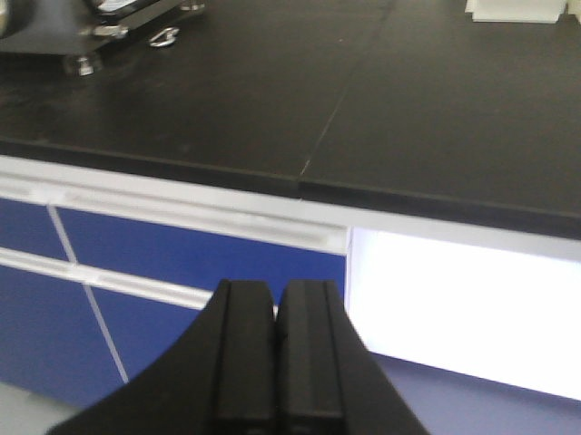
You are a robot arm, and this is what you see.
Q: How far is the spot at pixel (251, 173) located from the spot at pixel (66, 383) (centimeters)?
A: 83.9 centimeters
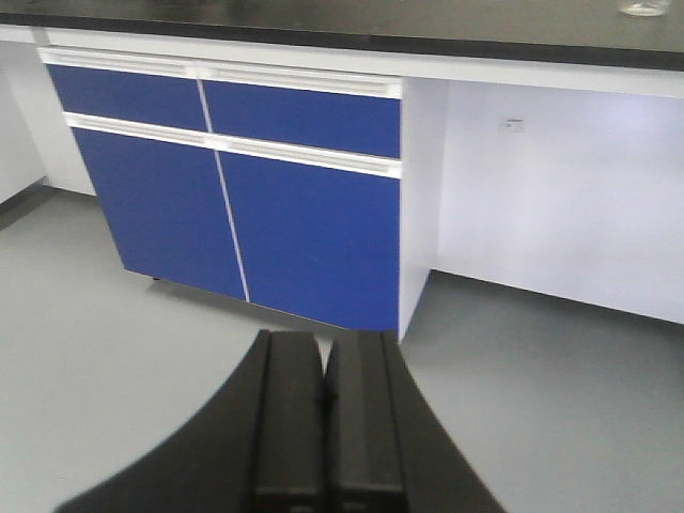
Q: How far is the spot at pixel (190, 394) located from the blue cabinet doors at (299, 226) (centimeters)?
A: 47.6 centimeters
